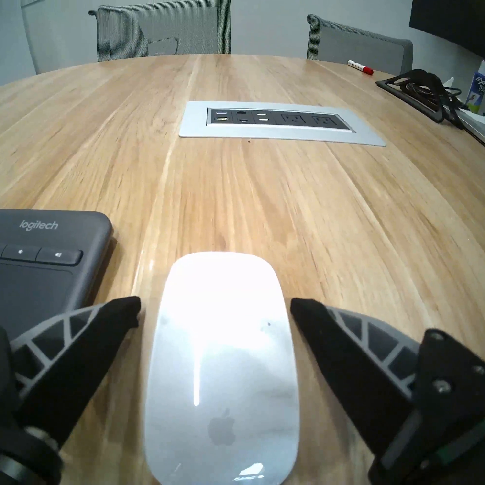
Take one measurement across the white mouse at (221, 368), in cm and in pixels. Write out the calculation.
Physical span ≈ 5.5 cm
Opposite edges: (149, 368), (295, 368)
Span in pixels = 295 - 149 = 146 px
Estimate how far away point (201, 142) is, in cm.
24.9
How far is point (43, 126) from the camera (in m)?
0.292
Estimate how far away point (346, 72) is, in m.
0.582
